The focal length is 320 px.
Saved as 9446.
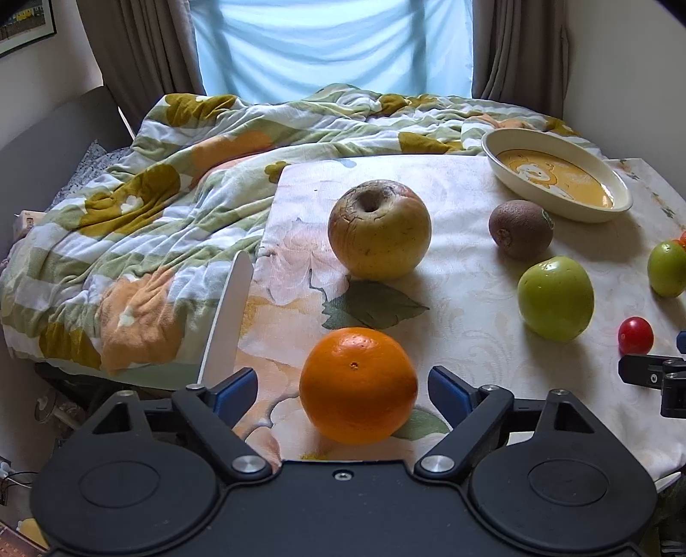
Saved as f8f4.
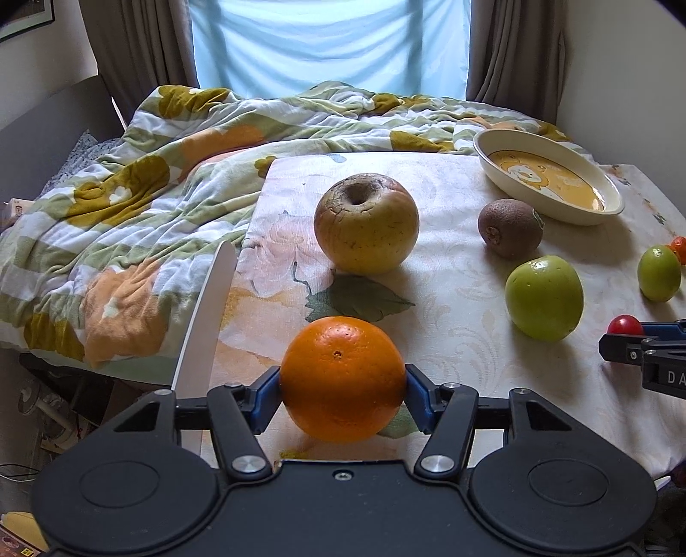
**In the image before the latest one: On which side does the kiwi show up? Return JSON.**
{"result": "right"}

